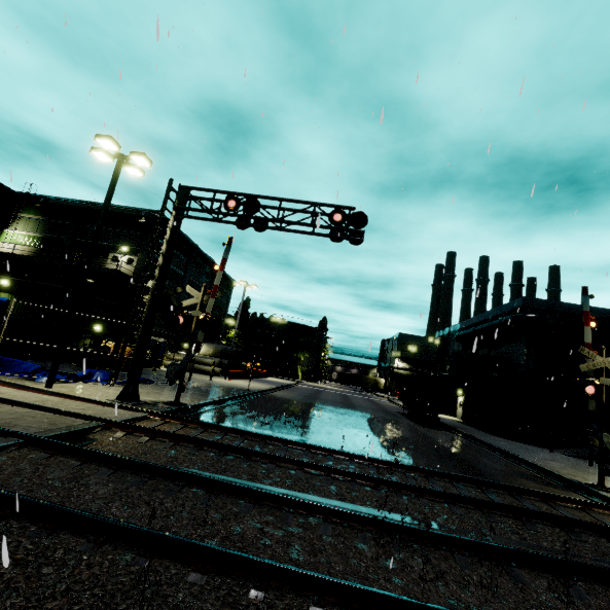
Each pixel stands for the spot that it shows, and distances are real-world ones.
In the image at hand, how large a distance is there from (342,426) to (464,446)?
22.8ft

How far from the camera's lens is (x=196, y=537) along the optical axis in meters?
4.51

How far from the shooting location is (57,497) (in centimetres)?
489

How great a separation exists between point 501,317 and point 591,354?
15.4 metres

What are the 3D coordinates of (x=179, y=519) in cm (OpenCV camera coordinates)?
(-185, 318, 488)

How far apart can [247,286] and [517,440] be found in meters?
26.9

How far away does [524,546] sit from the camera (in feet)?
20.8

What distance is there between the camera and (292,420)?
55.0ft

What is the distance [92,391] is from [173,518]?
10.7 metres

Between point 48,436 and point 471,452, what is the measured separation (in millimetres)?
17612

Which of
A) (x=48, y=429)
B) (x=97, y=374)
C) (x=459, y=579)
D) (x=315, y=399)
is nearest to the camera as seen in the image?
(x=459, y=579)

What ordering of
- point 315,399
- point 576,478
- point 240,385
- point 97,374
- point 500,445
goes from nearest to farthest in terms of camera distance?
point 576,478
point 97,374
point 500,445
point 240,385
point 315,399

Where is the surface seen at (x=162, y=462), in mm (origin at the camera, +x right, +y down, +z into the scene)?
(-3228, 3566, 7485)

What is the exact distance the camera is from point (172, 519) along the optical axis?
15.9 feet

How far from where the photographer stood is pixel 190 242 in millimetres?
36418

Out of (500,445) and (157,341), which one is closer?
(500,445)

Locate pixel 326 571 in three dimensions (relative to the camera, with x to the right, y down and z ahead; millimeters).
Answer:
(286, 3473, 4268)

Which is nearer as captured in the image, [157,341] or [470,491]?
[470,491]

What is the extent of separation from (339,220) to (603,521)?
11557mm

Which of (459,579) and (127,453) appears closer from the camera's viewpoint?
(459,579)

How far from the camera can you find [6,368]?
15.0 meters

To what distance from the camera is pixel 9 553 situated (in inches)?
141

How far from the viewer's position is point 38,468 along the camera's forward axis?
5.72 m
